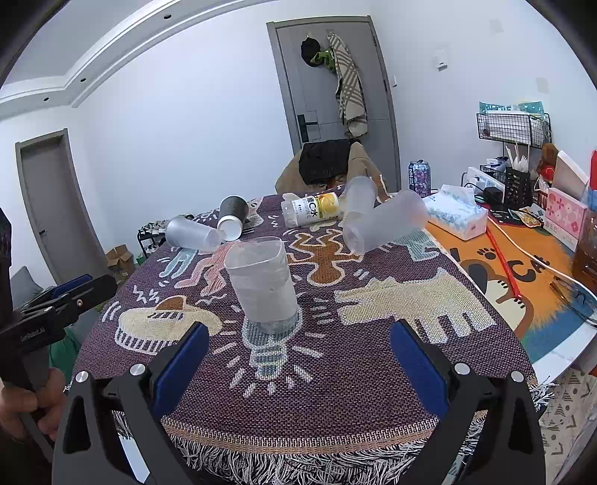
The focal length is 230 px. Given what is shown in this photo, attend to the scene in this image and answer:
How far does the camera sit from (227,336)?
275 mm

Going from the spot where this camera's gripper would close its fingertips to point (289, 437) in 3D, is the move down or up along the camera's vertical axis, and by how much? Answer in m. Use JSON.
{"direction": "down", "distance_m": 0.121}

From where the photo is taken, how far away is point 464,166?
880 millimetres

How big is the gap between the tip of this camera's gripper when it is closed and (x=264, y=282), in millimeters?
100

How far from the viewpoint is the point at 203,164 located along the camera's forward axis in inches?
70.58

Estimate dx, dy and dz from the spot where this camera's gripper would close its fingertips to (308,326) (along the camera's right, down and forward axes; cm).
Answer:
(1.2, 4.9, 14.1)

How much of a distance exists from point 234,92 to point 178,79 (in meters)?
0.605

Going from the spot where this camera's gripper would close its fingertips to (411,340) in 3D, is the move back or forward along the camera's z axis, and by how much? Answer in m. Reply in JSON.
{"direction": "back", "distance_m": 0.041}

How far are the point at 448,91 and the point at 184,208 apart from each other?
7.486 ft

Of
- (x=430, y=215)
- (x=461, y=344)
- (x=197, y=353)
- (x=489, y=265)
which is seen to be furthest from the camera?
(x=430, y=215)

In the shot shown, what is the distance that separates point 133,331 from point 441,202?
63.9 centimetres

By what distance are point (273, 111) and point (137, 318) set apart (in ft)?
5.888

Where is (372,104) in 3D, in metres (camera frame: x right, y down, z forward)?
(0.608, -1.241, 1.508)

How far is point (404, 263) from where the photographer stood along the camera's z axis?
0.340 meters

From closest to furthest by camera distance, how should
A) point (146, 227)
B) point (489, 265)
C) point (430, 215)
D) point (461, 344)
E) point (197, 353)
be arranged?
point (197, 353) < point (461, 344) < point (489, 265) < point (430, 215) < point (146, 227)

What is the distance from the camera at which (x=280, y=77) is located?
56.02 inches

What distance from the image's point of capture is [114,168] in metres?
1.728

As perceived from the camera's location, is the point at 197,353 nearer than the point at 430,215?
Yes

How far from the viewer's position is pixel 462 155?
0.867 metres

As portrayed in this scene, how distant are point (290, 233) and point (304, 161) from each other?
2.515 ft

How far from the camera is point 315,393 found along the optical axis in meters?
0.189

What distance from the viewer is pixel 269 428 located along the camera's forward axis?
0.532ft

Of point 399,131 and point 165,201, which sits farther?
point 165,201

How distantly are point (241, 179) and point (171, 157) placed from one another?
732mm

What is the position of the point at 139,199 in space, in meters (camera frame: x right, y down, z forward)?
(-1.661, -0.585, 1.923)

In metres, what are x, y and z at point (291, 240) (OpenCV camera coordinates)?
(-0.014, -0.034, 0.491)
